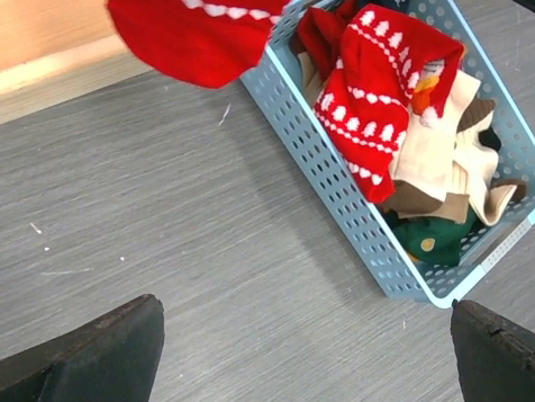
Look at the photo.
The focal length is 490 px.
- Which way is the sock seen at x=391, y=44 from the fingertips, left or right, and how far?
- Should be 6.6 cm right.
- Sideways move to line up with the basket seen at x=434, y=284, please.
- Maybe 11.5 cm right.
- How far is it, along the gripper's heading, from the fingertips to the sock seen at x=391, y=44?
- The sock seen at x=391, y=44: 29.6 cm.
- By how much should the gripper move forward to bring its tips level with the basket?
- Approximately 17.9 cm.
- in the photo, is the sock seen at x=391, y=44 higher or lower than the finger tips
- The sock seen at x=391, y=44 is higher in the photo.
